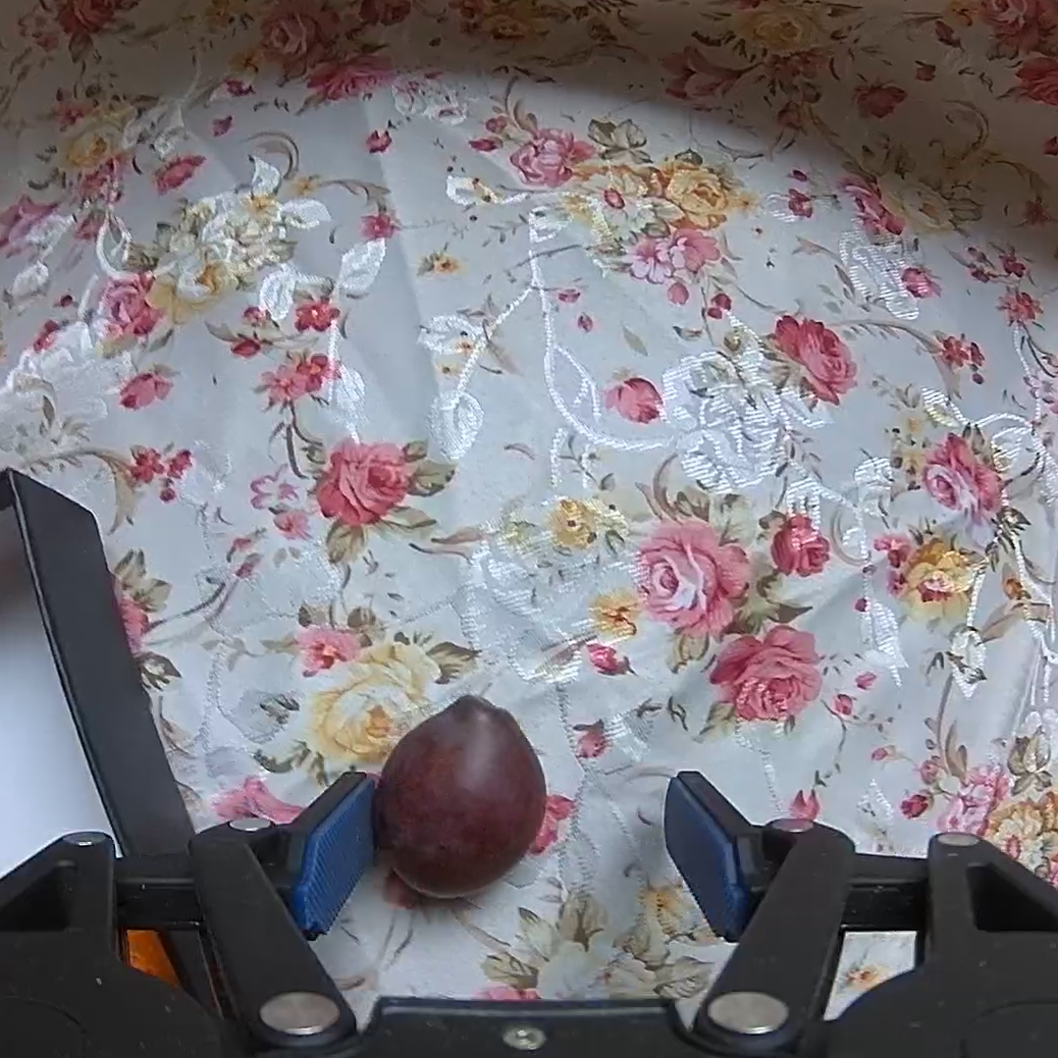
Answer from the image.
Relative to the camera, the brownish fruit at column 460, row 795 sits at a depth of 13.9 centimetres.
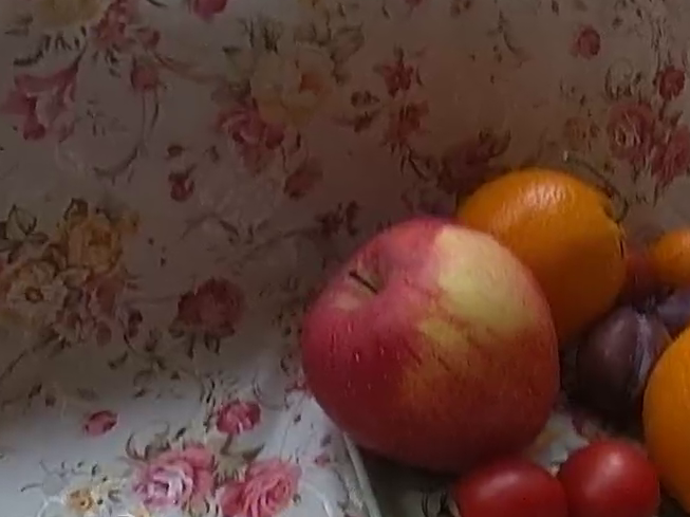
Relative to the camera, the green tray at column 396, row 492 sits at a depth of 23.9 centimetres.
